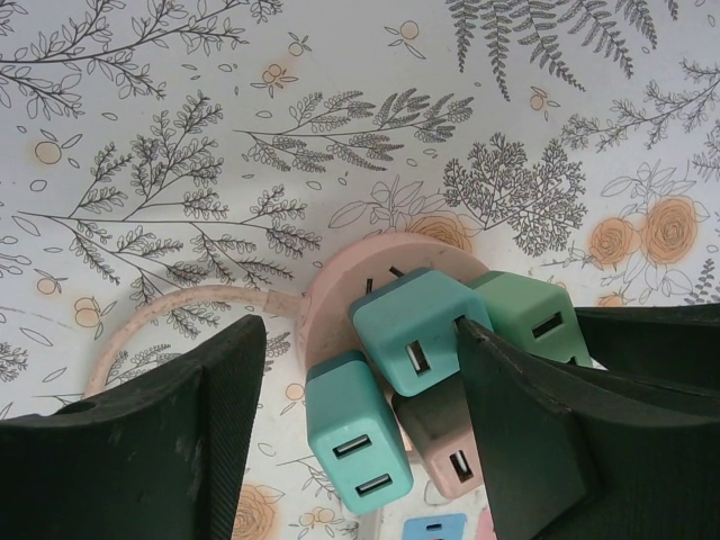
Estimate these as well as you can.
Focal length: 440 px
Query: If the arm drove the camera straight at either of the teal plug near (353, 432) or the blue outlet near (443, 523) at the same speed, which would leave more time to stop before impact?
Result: The blue outlet
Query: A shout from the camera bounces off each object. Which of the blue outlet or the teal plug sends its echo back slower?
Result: The blue outlet
